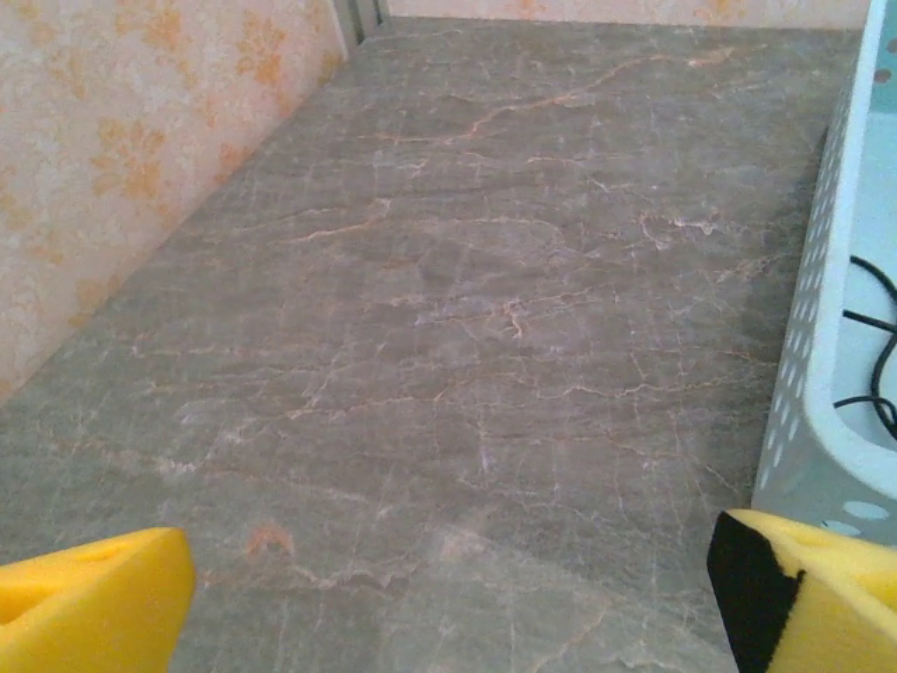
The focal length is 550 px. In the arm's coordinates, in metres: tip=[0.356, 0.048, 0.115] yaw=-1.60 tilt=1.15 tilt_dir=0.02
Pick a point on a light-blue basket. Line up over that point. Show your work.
Light-blue basket: at (827, 473)
Going straight down, the gripper lands at: (489, 657)
Gap right in the image ~ 0.081 m
Gap up in the image ~ 0.022 m
Image right, in the arm's axes = (cos(yaw), sin(yaw)) = (cos(-1.60), sin(-1.60)) = (-0.029, -1.000)
Image up, in the arm's axes = (-sin(yaw), cos(yaw)) = (1.000, -0.029)
Move = gap right * image right + gap up * image up = 0.081 * (-0.029, -1.000) + 0.022 * (1.000, -0.029) = (0.020, -0.082) m
Target = tip + move = (0.356, 0.048) + (0.020, -0.082) = (0.376, -0.034) m
Distance to move = sqrt(0.020**2 + (-0.082)**2) = 0.084 m
Lined up to begin with (within 0.02 m)? 0.084 >= 0.02, so no
